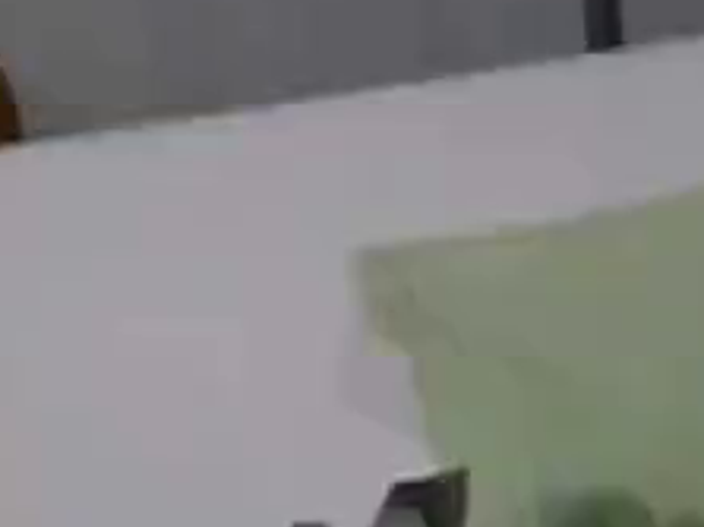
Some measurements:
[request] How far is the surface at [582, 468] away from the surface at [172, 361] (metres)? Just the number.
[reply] 0.183
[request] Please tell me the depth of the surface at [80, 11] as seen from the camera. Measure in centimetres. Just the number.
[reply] 168.0
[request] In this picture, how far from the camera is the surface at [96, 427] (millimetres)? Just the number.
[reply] 415
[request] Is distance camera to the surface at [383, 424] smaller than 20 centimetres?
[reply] nope
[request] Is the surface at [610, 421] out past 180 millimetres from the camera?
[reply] yep
